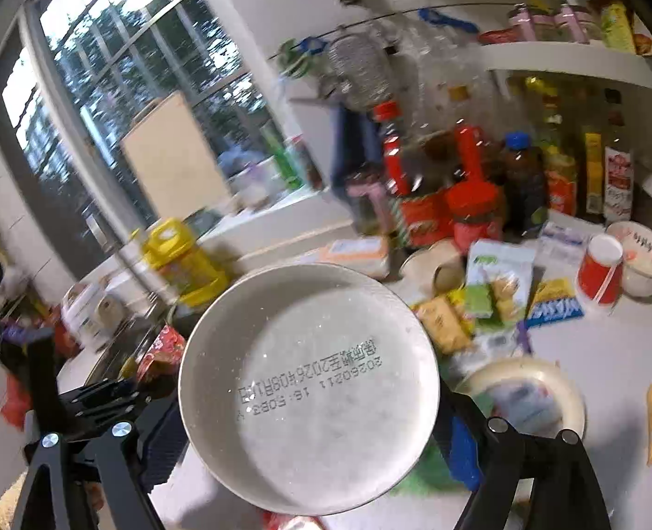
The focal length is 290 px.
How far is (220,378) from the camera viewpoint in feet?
0.28

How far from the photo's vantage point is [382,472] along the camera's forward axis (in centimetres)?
6.4

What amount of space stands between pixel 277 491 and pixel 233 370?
0.04 m

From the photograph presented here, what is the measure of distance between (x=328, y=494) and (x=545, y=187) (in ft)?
1.66

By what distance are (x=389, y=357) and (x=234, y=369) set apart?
5.1cm

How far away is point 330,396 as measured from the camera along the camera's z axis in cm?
8.0

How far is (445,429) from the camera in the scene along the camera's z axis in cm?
7.9

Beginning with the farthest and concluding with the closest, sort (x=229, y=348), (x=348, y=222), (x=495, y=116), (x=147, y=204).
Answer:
(x=147, y=204)
(x=348, y=222)
(x=495, y=116)
(x=229, y=348)

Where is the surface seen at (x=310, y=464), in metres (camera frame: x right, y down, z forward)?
(-0.004, 0.059, 0.069)

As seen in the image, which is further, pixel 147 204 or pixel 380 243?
pixel 147 204

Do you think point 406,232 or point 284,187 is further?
point 284,187

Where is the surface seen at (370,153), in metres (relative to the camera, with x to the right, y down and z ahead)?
(0.082, -0.204, 0.490)

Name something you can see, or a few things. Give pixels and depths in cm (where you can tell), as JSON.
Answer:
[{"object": "white ring", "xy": [526, 398]}, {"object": "white round tub", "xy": [308, 389], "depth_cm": 8.2}, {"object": "red paper cup", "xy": [598, 271]}]

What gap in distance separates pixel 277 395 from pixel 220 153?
0.87m

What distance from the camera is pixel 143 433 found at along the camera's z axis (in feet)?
0.20

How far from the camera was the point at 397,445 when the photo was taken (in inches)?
2.72

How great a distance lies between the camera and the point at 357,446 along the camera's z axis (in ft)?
0.23

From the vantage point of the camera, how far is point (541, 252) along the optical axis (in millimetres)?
359
